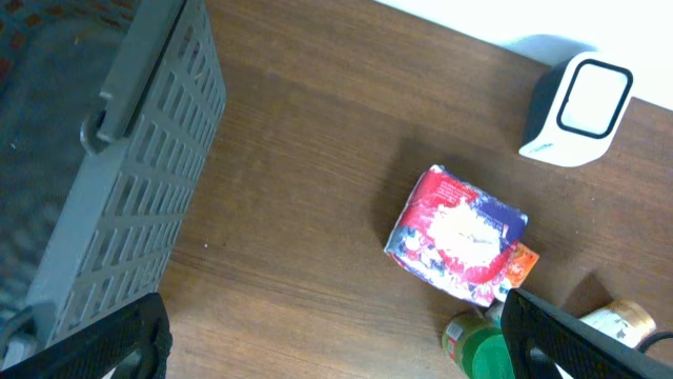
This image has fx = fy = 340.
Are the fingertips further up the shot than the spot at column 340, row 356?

Yes

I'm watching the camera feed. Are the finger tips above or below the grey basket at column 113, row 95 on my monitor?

Below

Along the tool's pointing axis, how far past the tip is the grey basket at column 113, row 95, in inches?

Approx. 4.3 in

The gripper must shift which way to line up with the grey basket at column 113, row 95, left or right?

Left

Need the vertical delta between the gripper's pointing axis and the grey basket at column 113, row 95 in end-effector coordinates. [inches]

Up: 1.5 in

